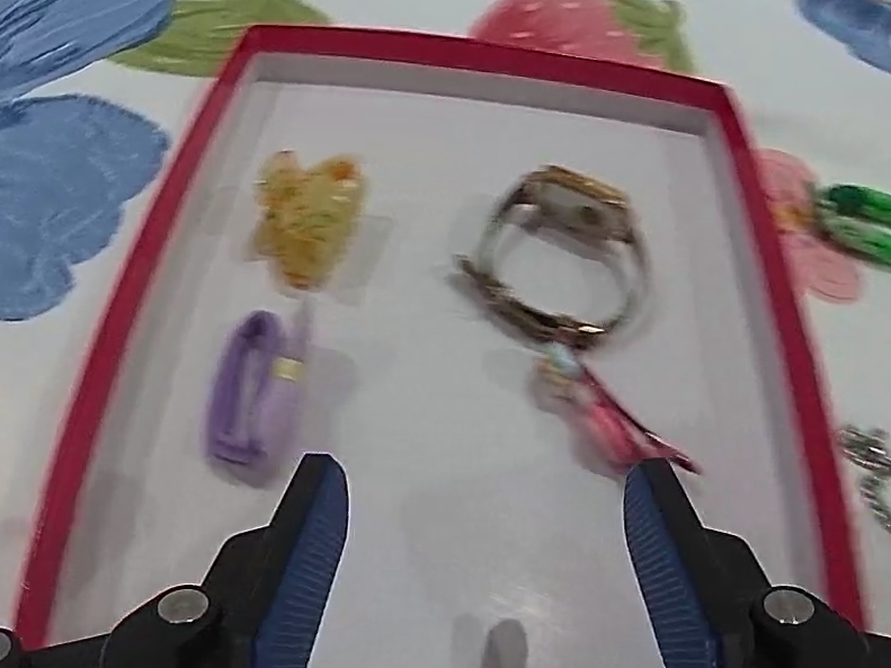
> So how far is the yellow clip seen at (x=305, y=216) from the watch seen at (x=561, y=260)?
~9 centimetres
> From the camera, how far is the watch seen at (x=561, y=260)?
About 25 centimetres from the camera.
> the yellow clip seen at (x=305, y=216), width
Close to 3 centimetres.
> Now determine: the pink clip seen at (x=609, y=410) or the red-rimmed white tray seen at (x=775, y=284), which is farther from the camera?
The red-rimmed white tray is the farther one.
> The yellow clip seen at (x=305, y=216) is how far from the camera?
Depth: 22 centimetres.
